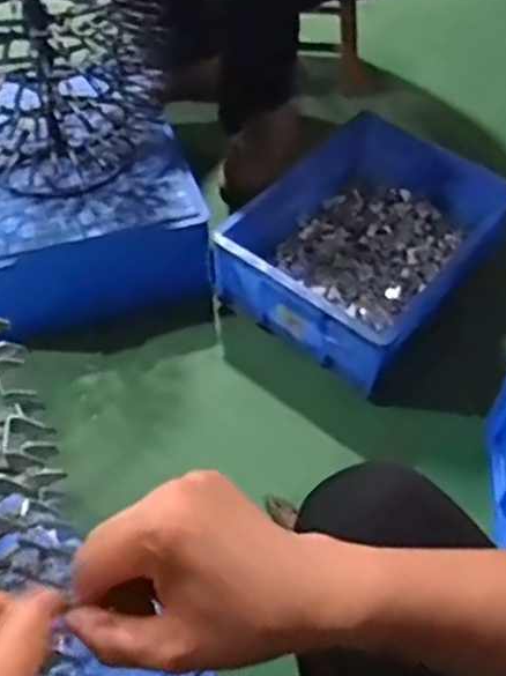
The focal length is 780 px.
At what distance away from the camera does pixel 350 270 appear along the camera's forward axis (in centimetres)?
117.4

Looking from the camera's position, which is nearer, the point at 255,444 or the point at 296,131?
the point at 255,444

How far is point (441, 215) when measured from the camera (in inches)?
47.61

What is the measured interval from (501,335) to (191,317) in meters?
0.488

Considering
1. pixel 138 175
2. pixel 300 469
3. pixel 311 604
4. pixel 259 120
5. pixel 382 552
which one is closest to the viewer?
pixel 311 604

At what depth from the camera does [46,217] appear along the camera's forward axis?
3.548ft

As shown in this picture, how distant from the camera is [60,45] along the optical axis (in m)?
0.952

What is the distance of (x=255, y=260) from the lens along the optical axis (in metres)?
1.049

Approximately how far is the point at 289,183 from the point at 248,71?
253 mm

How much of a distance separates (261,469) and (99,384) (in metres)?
0.246

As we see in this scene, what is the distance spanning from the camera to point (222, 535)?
1.173ft

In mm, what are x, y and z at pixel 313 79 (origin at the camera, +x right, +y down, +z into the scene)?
(127, -543, 1585)

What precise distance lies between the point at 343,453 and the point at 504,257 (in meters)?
0.409

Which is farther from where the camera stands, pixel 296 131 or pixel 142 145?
pixel 296 131

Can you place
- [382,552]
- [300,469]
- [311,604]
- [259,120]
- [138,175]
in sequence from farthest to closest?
[259,120]
[138,175]
[300,469]
[382,552]
[311,604]

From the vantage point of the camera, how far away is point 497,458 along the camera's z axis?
99.4 centimetres

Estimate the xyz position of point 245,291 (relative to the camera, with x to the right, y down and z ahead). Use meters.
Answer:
(-0.011, -0.068, 1.132)

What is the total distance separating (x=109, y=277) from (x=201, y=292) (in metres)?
0.139

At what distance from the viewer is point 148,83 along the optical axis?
3.443ft

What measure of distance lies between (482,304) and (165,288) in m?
0.492

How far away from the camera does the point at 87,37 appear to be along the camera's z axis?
3.145ft

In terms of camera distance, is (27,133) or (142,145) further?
(142,145)

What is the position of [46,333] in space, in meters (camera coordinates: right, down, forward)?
(-0.294, -0.008, 1.125)
